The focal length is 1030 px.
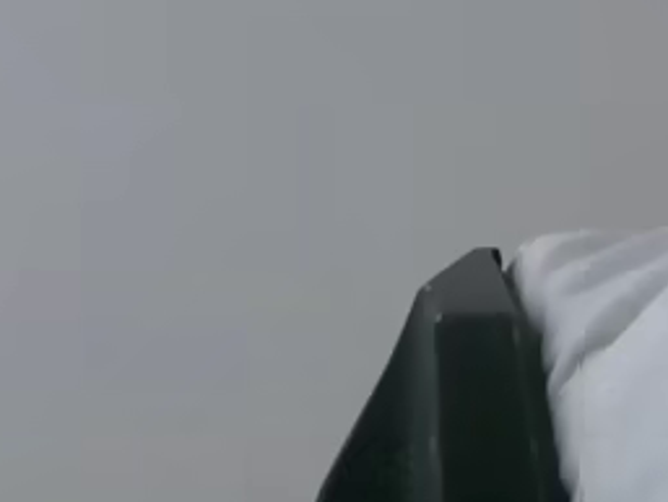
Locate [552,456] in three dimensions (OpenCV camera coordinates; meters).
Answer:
(0.016, 0.015, 0.073)

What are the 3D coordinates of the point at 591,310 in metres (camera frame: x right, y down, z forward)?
(0.020, 0.005, 0.079)

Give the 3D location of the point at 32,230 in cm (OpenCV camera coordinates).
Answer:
(-12.0, -0.9, 41.8)

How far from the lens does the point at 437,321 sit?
0.08 meters

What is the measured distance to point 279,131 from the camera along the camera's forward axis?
0.40 meters

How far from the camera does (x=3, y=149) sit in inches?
16.32

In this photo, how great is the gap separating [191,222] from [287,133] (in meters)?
0.05

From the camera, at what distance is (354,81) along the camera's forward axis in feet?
1.31

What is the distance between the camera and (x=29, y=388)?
42.6cm

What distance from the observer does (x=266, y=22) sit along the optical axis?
1.309 ft

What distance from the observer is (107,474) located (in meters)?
0.43

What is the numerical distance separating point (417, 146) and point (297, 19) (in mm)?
68

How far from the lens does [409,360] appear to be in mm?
77

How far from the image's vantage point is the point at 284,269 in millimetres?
410
